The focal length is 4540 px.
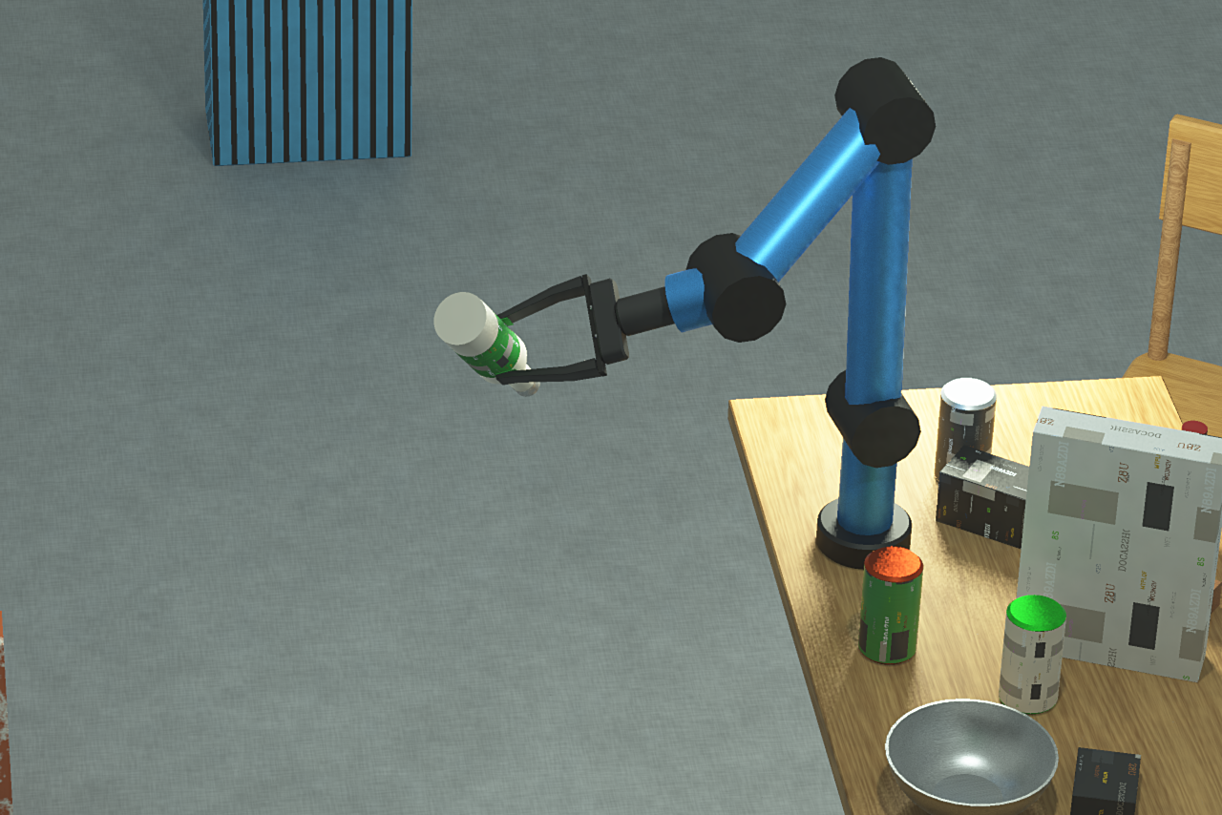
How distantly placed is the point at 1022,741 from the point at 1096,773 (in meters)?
0.088

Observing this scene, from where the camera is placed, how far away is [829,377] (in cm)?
732.0

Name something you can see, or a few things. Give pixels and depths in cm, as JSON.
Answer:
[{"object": "can", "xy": [891, 605], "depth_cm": 505.0}]

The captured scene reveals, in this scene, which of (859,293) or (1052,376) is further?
(1052,376)

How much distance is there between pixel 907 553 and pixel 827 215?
412 mm

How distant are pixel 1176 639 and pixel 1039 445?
0.938 ft

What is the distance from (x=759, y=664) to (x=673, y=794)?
0.336 meters

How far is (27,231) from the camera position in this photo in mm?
7620

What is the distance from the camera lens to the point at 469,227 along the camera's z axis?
767.2 cm

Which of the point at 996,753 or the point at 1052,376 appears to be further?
the point at 1052,376

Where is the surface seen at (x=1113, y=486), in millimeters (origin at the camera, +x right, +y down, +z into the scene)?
(552, 86, 4979)

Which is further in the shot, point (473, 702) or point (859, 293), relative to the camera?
point (473, 702)

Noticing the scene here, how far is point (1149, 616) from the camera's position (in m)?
5.059

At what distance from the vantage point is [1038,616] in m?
4.980

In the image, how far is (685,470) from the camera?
23.256ft

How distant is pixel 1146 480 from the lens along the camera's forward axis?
496.3 centimetres

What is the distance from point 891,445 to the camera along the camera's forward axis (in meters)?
5.168

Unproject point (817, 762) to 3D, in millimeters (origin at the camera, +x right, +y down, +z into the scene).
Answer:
(295, 507, 6484)
